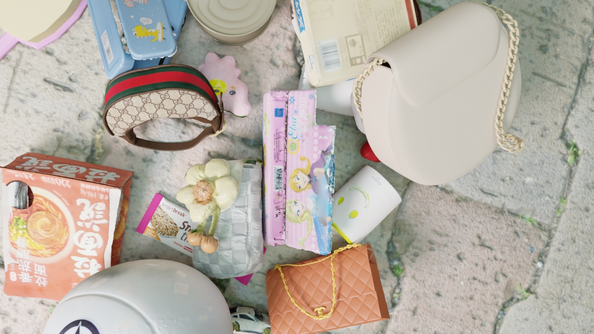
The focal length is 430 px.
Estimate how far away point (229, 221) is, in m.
0.553
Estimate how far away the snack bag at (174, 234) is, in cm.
67.5
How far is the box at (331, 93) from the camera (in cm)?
64.6
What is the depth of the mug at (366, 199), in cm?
66.6
